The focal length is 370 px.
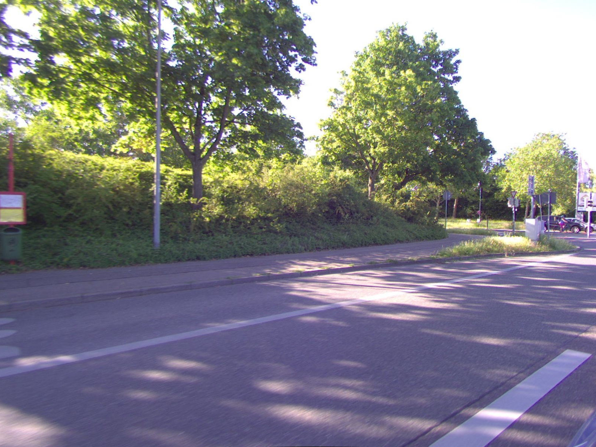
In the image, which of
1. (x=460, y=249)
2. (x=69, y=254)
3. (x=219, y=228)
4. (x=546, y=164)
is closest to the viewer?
(x=69, y=254)

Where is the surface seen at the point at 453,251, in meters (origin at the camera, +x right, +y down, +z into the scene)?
(6.10, 1.07, 14.17)

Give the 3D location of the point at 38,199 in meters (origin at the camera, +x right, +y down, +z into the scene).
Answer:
(-6.93, -0.62, 10.24)

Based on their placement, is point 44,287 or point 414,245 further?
point 414,245

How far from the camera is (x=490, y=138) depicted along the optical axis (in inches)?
952

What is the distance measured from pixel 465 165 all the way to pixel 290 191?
17327mm

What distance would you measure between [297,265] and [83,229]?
629 cm

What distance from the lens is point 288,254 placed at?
42.2ft

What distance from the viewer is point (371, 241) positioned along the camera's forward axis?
656 inches

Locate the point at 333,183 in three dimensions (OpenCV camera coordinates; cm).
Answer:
(173, -186, 1757)

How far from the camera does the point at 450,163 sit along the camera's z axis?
23.2m

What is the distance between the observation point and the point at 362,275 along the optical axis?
999cm

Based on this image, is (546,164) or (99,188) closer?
(99,188)

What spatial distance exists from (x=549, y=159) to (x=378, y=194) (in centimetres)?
3530

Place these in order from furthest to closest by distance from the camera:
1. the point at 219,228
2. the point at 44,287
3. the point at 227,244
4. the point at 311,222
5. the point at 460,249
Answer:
the point at 311,222 > the point at 460,249 > the point at 219,228 > the point at 227,244 > the point at 44,287

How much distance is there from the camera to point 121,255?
10.3 meters

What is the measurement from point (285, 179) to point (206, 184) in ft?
11.8

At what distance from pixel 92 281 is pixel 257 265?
4031 millimetres

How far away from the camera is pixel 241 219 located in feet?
45.5

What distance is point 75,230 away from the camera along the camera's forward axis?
35.1ft

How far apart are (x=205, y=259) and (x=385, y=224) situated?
397 inches

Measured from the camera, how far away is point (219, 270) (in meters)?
9.59

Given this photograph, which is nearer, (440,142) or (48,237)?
(48,237)
